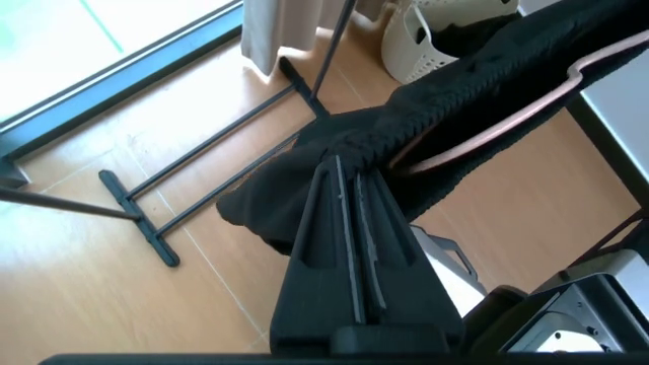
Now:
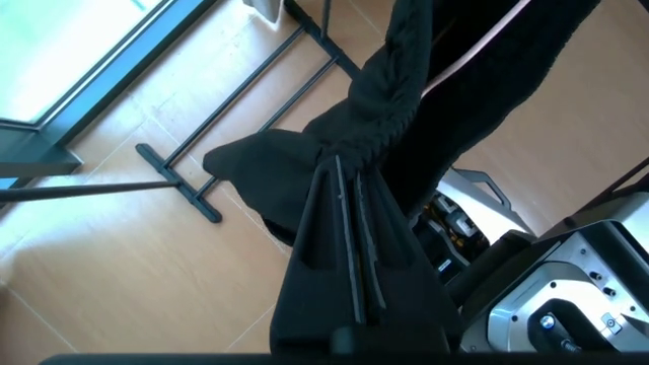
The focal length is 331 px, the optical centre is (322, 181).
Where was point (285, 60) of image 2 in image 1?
[272, 112]
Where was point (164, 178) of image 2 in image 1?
[123, 211]
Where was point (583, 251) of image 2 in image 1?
[580, 305]
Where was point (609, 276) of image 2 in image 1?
[605, 331]
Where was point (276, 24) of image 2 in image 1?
[268, 78]
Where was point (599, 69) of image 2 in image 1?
[545, 164]
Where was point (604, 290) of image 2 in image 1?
[601, 346]
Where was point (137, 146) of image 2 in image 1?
[101, 172]
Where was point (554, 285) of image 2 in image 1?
[558, 336]
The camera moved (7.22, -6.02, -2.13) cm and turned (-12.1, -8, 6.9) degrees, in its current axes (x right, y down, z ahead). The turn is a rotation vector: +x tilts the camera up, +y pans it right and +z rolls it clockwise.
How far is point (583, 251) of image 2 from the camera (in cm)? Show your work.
Same point in image 1: (580, 305)
Lens distortion: small
Corrected for the turn = (580, 305) rotated by (12.1, 8, -6.9) degrees = (659, 204)
Disparity in x = 659 - 583 = 76 px
Pixels from centre = 659 - 322 = 337 px
Depth = (focal length * move right - pixels from centre * move ahead) / disparity = (331 * 7.22 - 337 * (-2.13)) / 76 = (2389.82 - (-717.81)) / 76 = 3107.63 / 76 = 40.9 cm
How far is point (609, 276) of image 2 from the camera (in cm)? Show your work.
Same point in image 1: (605, 331)
Lens distortion: small
Corrected for the turn = (605, 331) rotated by (12.1, 8, -6.9) degrees = (687, 229)
Disparity in x = 687 - 609 = 78 px
Pixels from centre = 687 - 322 = 365 px
Depth = (focal length * move right - pixels from centre * move ahead) / disparity = (331 * 7.22 - 365 * (-2.13)) / 78 = (2389.82 - (-777.45)) / 78 = 3167.27 / 78 = 40.6 cm
